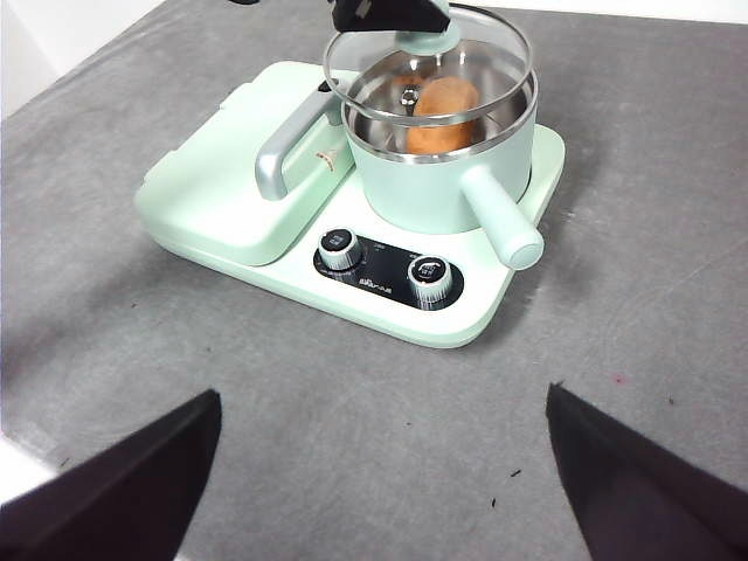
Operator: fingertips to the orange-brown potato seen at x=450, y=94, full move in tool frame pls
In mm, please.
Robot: right: 52, up: 57, forward: 332
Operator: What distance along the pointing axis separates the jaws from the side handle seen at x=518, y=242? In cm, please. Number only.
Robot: 22.6
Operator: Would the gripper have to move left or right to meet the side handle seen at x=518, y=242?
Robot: right
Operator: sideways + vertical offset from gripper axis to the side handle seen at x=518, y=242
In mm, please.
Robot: right: 88, down: 30
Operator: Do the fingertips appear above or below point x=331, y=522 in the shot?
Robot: above
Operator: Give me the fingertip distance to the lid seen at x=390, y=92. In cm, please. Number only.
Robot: 34.4
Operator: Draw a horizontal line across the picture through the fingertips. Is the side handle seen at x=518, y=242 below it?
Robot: no
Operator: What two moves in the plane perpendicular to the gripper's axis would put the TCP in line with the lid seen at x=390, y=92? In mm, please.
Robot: right: 6, up: 58
